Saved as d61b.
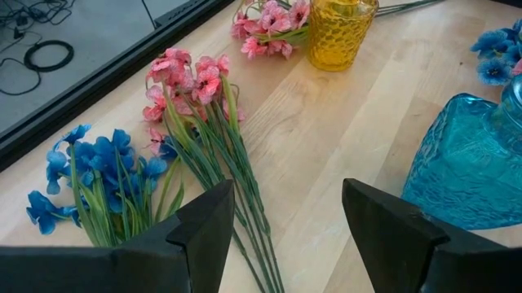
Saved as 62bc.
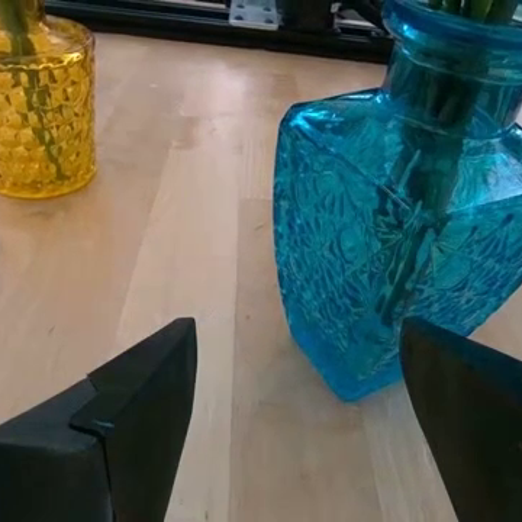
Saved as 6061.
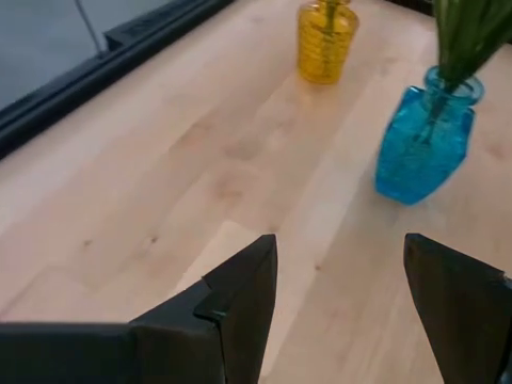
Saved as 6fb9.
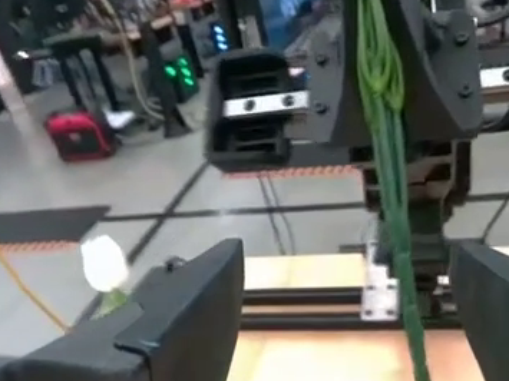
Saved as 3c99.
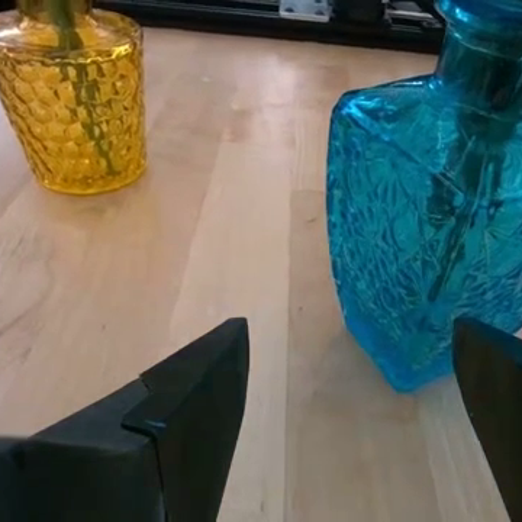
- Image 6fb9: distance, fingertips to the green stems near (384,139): 7.0 cm
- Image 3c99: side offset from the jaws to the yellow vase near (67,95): left by 12.3 cm
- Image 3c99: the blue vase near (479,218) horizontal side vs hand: right
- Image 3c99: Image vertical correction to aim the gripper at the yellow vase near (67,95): up
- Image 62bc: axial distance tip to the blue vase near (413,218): 0.7 cm
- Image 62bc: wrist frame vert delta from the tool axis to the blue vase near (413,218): up by 2.9 cm
